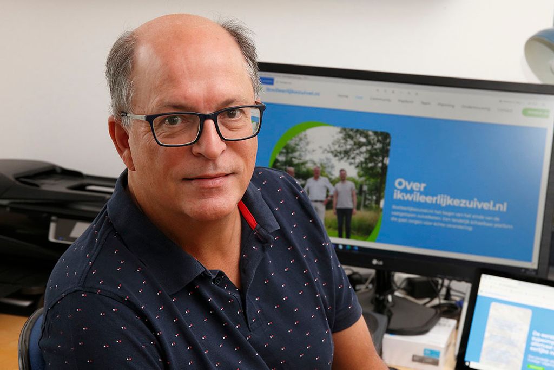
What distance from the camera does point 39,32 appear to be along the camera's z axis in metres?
1.87

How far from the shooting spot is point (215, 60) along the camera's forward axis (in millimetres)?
876

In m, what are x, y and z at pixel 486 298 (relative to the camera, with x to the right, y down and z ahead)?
(0.43, 0.23, 1.30)

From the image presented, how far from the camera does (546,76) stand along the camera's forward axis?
57.2 inches

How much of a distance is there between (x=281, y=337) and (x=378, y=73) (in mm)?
698

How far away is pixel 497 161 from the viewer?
139 centimetres

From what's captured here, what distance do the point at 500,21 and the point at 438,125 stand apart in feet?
1.35

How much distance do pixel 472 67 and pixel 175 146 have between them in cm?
106

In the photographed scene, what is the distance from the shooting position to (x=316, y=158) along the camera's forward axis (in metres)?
1.49

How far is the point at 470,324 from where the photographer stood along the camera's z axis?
130cm

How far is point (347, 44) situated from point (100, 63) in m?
0.72

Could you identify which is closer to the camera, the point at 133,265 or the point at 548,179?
the point at 133,265

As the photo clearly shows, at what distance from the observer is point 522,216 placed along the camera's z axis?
1.38 m

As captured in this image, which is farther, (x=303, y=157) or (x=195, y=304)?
(x=303, y=157)

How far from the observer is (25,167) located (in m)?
1.66

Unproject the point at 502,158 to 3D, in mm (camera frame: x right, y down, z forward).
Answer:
(492, -58, 1383)

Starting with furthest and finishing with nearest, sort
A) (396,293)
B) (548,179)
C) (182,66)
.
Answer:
1. (396,293)
2. (548,179)
3. (182,66)

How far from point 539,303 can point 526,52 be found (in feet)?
1.89

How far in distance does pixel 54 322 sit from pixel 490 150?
98 centimetres

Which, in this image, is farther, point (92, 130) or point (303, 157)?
point (92, 130)

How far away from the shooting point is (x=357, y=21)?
1702 mm

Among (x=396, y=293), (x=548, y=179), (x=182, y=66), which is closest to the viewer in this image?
(x=182, y=66)

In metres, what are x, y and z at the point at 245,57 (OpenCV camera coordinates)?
(-0.05, -0.19, 0.95)
